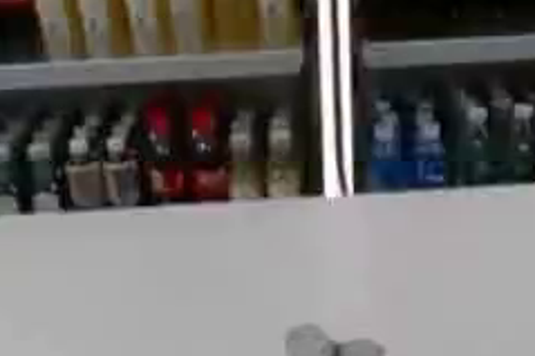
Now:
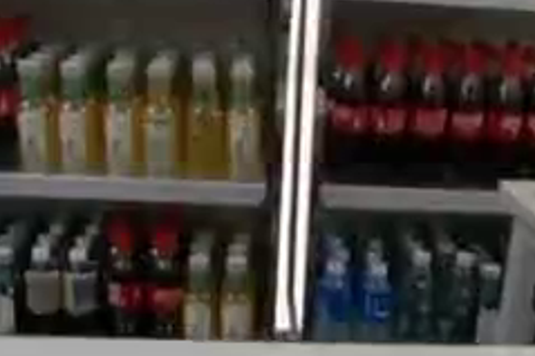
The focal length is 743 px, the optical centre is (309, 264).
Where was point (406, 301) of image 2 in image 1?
[462, 161]
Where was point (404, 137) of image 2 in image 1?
out of view
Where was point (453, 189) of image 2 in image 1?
[507, 34]
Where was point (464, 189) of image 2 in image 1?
[519, 33]
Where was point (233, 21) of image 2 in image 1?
out of view
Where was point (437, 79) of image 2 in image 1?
out of view
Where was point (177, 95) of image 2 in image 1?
out of view
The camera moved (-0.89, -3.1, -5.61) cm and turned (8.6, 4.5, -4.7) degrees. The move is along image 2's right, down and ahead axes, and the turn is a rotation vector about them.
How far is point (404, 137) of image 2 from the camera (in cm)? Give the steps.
In image 1: out of view, so can't triangulate
Depth by eye ≈ 132.8 cm
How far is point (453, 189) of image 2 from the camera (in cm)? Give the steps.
In image 1: (507, 34)
Lens distortion: small
Without the rotation = (507, 34) rotated by (-8.6, -4.5, 4.7) degrees = (453, 168)
Shift in y = 168 − 189 = -21 px
Pixels from centre = 168 − 264 = -96 px
Depth = (focal length × move down − pixels from centre × move ahead) / shift = (743 × (-3.1) − (-96) × (-5.61)) / (-21) = (-2303.3 − 538.56) / (-21) = -2841.86 / (-21) = 135.3 cm
